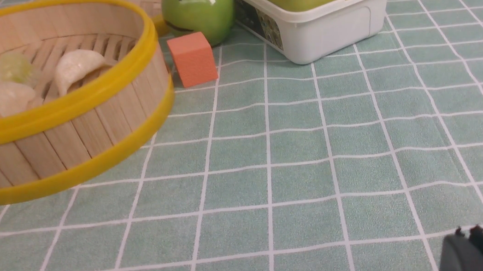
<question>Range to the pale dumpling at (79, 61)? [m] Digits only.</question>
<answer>0.363</answer>
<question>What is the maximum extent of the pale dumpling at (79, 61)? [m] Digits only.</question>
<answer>0.043</answer>
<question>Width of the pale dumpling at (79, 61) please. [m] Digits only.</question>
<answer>0.026</answer>
